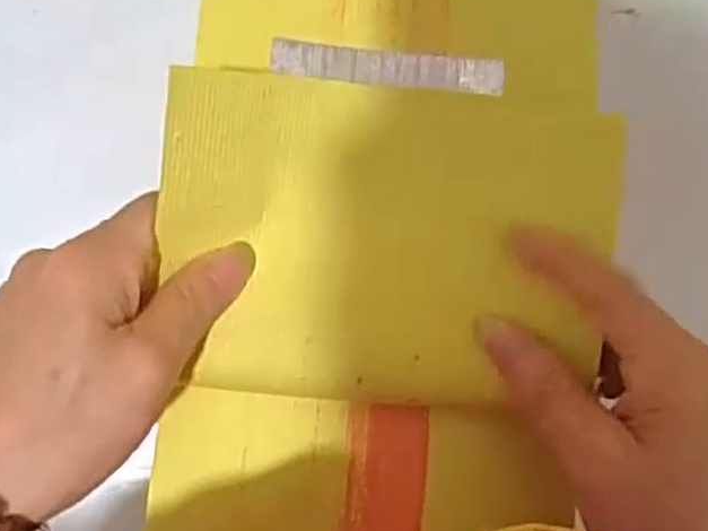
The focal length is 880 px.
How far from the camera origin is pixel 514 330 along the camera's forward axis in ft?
0.92

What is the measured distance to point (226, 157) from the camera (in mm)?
282

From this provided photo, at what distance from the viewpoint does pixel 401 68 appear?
1.093 feet

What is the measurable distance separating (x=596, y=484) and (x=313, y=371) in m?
0.10

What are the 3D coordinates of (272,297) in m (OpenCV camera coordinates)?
(-0.027, 0.011, 0.299)

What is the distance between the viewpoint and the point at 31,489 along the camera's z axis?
243 mm

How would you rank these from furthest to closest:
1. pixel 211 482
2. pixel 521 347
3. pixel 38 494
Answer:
pixel 211 482 → pixel 521 347 → pixel 38 494

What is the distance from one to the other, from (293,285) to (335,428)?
0.06 meters

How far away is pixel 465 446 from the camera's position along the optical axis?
314 mm

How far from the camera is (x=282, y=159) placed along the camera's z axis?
0.958 ft

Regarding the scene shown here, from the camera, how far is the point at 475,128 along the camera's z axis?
11.54 inches

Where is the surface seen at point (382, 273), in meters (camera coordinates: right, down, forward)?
(0.010, 0.003, 0.296)

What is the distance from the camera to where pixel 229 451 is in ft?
1.04

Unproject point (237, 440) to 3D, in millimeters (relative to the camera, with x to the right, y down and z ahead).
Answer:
(-41, 62, 318)

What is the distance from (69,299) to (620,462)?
167 millimetres

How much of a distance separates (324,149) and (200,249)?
2.07 inches

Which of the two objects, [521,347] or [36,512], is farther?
[521,347]

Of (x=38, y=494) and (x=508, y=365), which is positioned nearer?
(x=38, y=494)

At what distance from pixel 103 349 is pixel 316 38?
14.7 centimetres

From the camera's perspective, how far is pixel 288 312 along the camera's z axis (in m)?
0.30

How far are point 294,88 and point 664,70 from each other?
238 mm

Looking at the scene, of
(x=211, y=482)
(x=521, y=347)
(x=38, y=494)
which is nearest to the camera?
(x=38, y=494)

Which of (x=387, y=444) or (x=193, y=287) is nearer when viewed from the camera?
(x=193, y=287)
